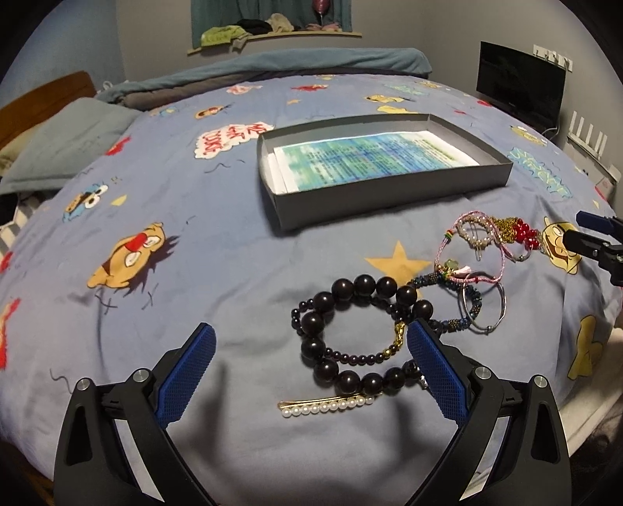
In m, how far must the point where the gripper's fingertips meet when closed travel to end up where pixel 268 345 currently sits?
0.04

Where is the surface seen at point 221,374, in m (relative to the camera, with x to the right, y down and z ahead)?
(-0.055, 0.072, 0.127)

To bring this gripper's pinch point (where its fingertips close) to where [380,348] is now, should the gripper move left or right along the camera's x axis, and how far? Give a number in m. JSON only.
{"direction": "right", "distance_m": 0.044}

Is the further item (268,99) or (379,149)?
(268,99)

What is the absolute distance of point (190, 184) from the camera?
0.28 meters

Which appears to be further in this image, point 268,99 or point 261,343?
point 268,99

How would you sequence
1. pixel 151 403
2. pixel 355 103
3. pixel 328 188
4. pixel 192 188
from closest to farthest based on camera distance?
1. pixel 151 403
2. pixel 328 188
3. pixel 192 188
4. pixel 355 103

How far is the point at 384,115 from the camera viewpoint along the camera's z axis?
320mm

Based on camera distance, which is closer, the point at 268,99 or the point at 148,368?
the point at 148,368

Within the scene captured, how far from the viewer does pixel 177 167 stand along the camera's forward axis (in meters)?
0.32

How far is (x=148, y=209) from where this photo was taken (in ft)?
0.83

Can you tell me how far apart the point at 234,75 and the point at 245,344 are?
46.82 inches

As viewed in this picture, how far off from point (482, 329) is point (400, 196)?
133mm

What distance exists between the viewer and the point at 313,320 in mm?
138

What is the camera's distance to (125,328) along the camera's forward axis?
0.462 ft

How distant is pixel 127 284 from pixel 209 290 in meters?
0.10

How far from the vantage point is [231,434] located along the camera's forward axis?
10.7 centimetres

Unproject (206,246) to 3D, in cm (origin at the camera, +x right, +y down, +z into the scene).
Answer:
(-9.1, -1.0, 19.4)

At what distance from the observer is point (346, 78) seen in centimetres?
80.0

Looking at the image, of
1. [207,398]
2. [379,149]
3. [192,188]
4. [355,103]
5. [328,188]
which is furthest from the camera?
[355,103]

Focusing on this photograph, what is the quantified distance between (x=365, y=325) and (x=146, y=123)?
0.90 m

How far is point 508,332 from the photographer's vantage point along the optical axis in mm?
132

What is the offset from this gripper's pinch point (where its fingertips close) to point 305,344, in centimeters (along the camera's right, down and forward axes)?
(-0.3, 1.6, 0.2)

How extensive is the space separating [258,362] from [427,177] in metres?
0.20

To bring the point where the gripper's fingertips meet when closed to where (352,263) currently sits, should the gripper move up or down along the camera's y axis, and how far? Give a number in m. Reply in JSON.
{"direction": "up", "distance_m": 0.030}

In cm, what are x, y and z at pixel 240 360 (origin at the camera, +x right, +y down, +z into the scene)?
(-4.4, 6.4, 13.4)
